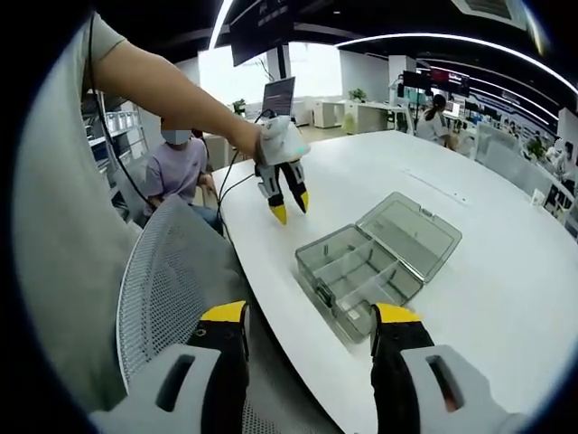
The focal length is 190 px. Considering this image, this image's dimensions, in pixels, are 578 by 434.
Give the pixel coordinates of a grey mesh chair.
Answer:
[172, 298]

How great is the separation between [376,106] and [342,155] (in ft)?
10.697

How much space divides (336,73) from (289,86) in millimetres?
4673

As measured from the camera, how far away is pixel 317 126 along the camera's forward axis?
4.530 m

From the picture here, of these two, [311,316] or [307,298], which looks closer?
[311,316]

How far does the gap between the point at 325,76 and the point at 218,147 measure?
3.754m

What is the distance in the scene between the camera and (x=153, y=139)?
2.457m

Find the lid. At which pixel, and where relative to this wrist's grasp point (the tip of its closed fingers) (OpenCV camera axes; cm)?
[411, 231], offset (17.4, -3.5, 16.4)

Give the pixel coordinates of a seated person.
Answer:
(176, 163)

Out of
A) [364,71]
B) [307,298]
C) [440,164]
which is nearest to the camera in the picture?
[307,298]

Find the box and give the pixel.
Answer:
(366, 280)

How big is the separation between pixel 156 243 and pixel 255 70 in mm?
4397

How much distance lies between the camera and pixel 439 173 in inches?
22.80

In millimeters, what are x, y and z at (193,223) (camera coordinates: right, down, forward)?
(-189, 7, 289)

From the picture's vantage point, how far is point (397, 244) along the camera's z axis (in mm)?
284

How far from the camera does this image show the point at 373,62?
3.964 metres

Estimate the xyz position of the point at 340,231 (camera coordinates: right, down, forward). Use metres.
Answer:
(0.061, 0.019, 0.316)

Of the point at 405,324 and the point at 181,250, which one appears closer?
the point at 405,324

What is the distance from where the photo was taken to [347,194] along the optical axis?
0.493 m

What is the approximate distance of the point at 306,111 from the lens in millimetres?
4397

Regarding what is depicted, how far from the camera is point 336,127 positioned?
14.592 feet
